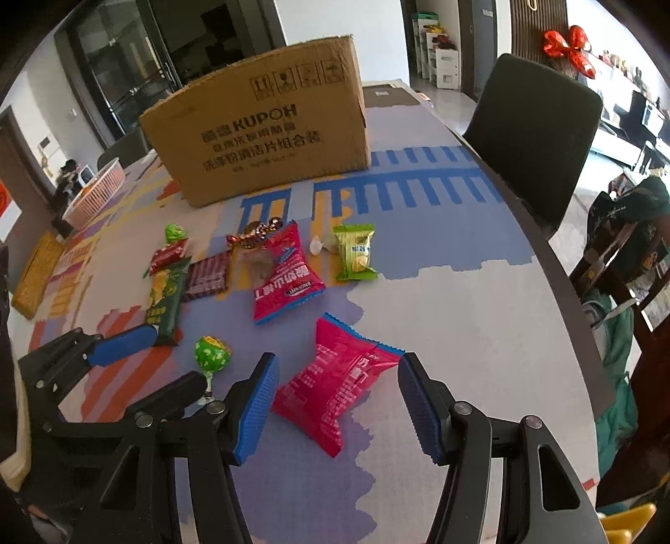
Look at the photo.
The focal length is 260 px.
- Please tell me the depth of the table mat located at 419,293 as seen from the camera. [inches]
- 6.9 in
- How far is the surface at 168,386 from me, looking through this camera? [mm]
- 105 mm
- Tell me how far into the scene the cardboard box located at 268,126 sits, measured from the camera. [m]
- 0.206 m
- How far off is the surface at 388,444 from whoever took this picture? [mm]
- 125 mm
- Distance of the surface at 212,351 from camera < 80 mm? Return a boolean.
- false
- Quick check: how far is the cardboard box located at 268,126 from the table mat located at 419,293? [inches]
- 8.0 in
